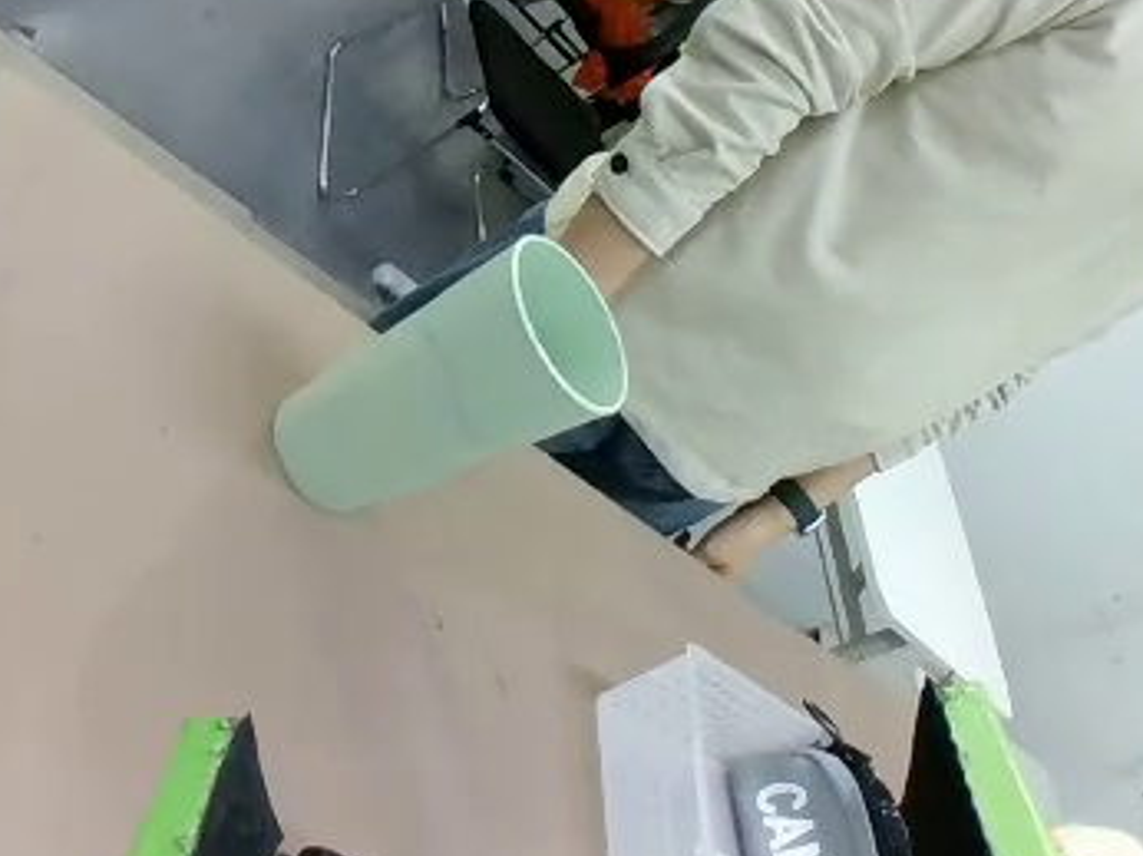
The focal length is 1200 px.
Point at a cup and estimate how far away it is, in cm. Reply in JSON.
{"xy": [447, 385], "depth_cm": 52.5}
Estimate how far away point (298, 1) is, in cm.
264.2
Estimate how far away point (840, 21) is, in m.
0.767
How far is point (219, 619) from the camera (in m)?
0.504
